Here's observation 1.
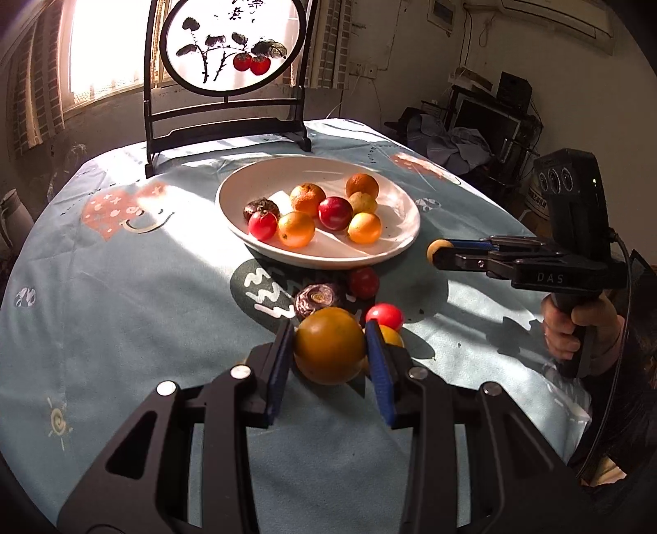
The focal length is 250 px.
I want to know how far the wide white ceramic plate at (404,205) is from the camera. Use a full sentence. The camera sees the wide white ceramic plate at (404,205) at a depth of 33.8 cm.
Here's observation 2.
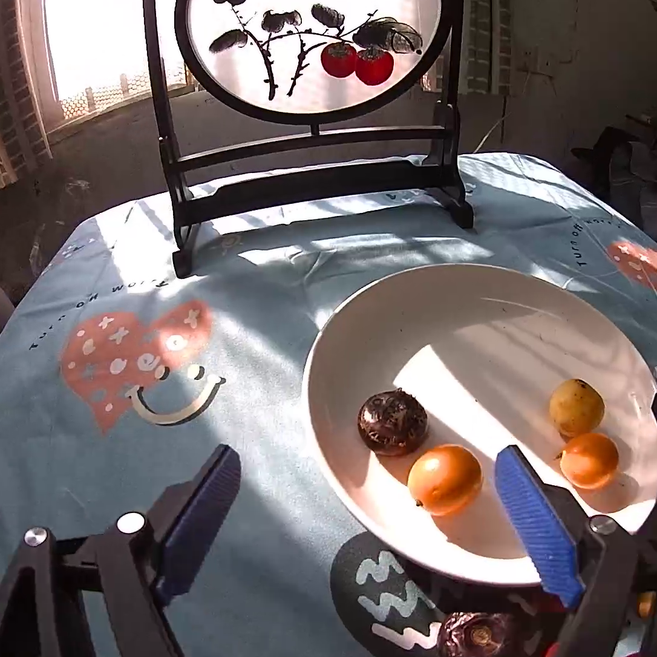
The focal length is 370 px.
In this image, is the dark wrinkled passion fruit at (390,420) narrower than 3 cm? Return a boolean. False
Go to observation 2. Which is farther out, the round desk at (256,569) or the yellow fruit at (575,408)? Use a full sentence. Between the round desk at (256,569) and the yellow fruit at (575,408), the one lying at greater depth is the yellow fruit.
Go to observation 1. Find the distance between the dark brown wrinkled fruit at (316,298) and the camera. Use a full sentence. Relative to the camera, the dark brown wrinkled fruit at (316,298) sits at a depth of 20.5 cm.
